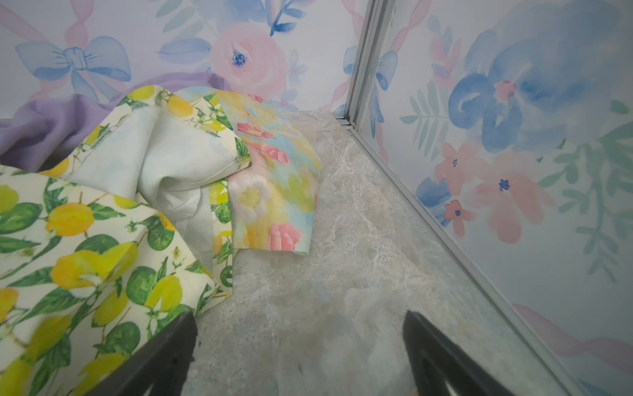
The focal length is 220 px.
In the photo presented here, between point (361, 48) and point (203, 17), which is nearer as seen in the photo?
point (203, 17)

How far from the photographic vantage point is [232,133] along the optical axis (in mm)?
203

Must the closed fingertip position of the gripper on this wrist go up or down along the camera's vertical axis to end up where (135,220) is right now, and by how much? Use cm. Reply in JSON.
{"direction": "up", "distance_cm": 3.6}

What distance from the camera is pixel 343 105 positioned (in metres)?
0.53

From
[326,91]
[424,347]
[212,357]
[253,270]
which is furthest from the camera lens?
[326,91]

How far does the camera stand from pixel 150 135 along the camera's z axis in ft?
0.57

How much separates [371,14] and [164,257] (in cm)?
48.6

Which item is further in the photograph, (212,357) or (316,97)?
(316,97)

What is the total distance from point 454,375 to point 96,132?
0.850 feet

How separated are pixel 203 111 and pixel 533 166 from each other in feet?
1.12

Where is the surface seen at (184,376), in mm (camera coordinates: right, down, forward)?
(-38, 55, 73)

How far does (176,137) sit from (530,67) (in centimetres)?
34.9

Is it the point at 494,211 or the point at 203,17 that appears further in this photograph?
the point at 203,17

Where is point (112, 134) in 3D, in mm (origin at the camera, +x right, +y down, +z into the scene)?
(-146, -46, 172)

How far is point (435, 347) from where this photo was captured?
7.4cm

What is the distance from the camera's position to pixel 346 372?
163mm

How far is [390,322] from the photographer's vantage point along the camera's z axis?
0.623ft

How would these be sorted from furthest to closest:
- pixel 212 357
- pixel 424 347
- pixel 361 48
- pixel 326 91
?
1. pixel 326 91
2. pixel 361 48
3. pixel 212 357
4. pixel 424 347

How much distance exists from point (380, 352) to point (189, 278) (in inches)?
6.10

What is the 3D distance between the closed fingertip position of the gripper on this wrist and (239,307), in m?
0.11

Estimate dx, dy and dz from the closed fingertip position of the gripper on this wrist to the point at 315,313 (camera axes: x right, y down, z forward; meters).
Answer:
(0.014, 0.042, 0.095)

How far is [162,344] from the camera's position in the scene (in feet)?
0.22

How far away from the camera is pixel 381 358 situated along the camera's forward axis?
171 mm

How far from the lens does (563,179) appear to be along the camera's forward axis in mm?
213

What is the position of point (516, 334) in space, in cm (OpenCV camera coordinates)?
(19.4, 11.5, 19.7)

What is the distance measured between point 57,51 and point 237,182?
39.6 cm

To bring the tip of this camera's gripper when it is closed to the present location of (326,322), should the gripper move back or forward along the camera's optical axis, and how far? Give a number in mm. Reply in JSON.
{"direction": "forward", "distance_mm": 91}
